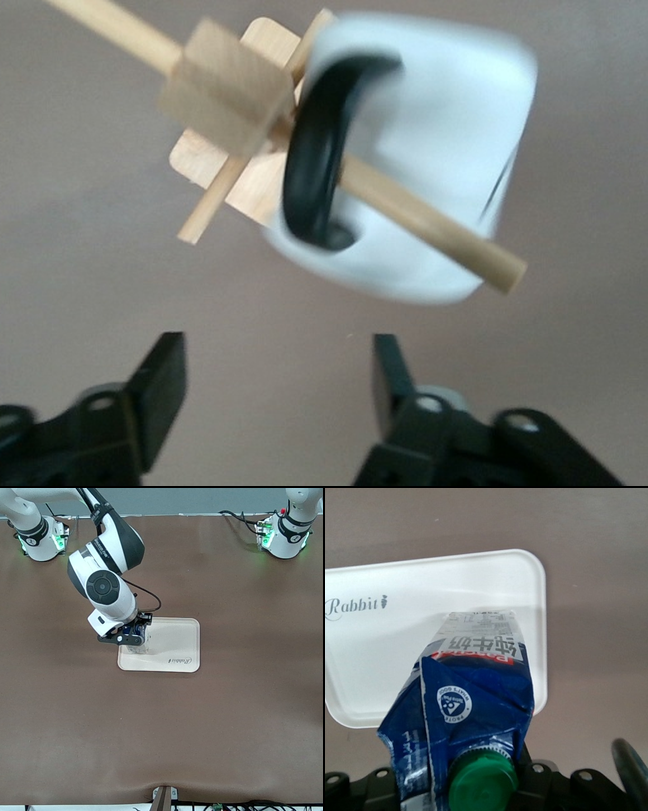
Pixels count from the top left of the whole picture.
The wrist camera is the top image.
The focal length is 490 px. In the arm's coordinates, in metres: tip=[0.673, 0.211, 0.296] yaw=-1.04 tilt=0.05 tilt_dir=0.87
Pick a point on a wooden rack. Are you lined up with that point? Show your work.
Wooden rack: at (233, 88)
Where the gripper would land: (303, 239)
Offset right in the image ~ -0.005 m
Offset up in the image ~ 0.089 m
Image right, in the arm's axes = (cos(yaw), sin(yaw)) = (cos(-1.04), sin(-1.04)) = (0.506, -0.862)
Image up, in the arm's axes = (-sin(yaw), cos(yaw)) = (0.862, 0.506)
Move = offset right * image right + offset up * image up = -0.005 * (0.506, -0.862) + 0.089 * (0.862, 0.506) = (0.074, 0.049) m
Goal = tip + move = (0.673, 0.211) + (0.074, 0.049) = (0.747, 0.260) m
Length of the move = sqrt(0.074**2 + 0.049**2) = 0.089 m
Lined up (within 0.02 m)? 0.089 >= 0.02, so no
